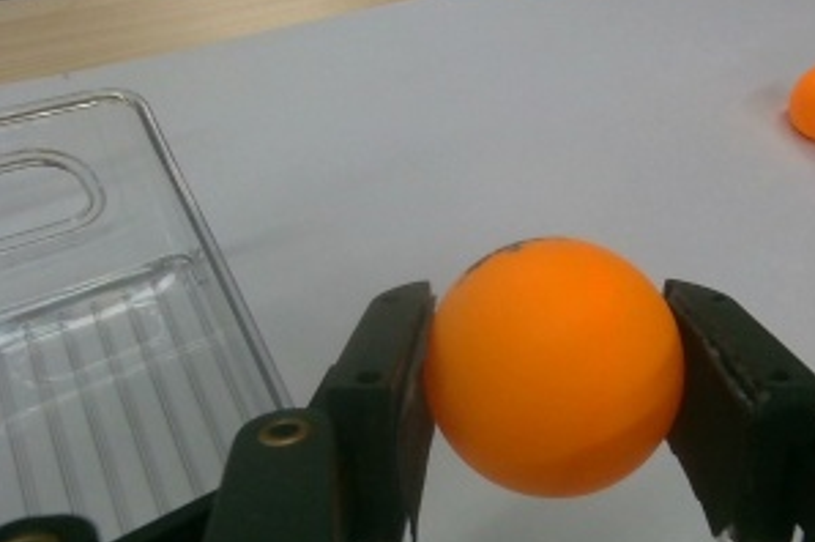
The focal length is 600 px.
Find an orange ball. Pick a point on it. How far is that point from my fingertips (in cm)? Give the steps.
Where the fingertips would meet: at (540, 332), depth ≈ 11.4 cm
Orange ball: at (556, 346), depth ≈ 6.6 cm
Forward = object depth − fingertip depth = 6.6 − 11.4 = -4.8 cm
Right of the fingertips ≈ -0.2 cm
Down from the fingertips ≈ -0.2 cm
Distance = √(forward² + right² + down²) = √((-4.8)² + (-0.2)² + (-0.2)²) = 4.8 cm
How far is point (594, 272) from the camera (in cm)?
7.1
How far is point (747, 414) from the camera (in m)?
0.07
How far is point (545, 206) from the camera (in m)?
0.26
